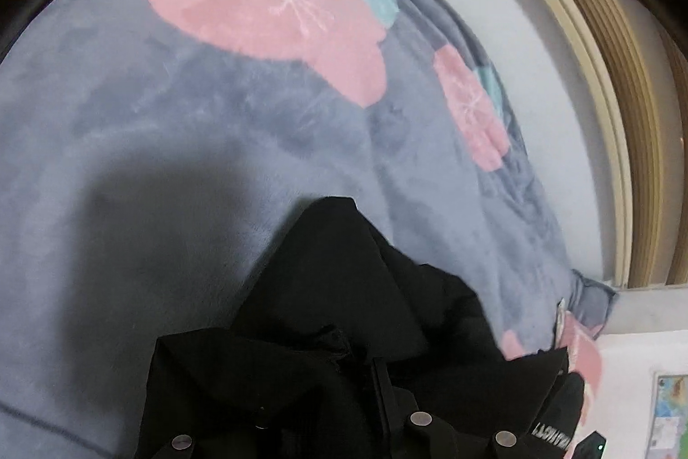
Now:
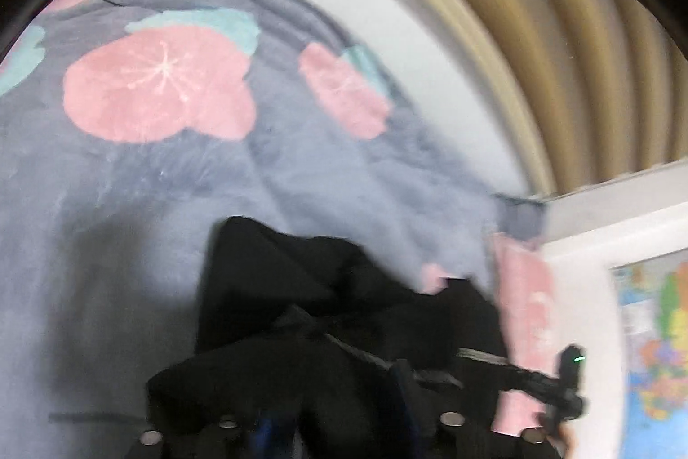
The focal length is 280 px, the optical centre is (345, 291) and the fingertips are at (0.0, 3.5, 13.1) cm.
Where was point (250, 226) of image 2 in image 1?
[356, 218]
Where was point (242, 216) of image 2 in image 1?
[352, 200]
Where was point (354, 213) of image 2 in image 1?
[464, 248]
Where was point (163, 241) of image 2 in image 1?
[215, 196]
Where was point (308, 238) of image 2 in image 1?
[417, 261]
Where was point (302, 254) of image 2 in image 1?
[406, 278]
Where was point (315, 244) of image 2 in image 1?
[425, 272]
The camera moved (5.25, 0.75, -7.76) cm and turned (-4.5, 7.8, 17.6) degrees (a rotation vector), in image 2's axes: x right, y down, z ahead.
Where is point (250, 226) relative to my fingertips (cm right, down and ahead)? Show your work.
Match in image 1: (356, 218)
Lens distortion: too large to triangulate
Depth: about 23.0 cm
Right of the camera: about -8.3 cm
Down from the camera: about -5.7 cm
Offset = (right, down, depth) - fingertips = (-8.3, -5.7, 23.0) - (0.0, 3.5, 13.1) = (-8.3, -9.2, 9.9) cm
Between the fingers? no
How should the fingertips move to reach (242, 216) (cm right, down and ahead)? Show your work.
Match in image 1: (352, 200)
Lens distortion: too large to triangulate
Depth: about 22.9 cm
Right of the camera: about -9.0 cm
Down from the camera: about -6.6 cm
Offset = (right, down, depth) - fingertips = (-9.0, -6.6, 22.9) - (0.0, 3.5, 13.1) = (-9.0, -10.1, 9.8) cm
Between the fingers? no
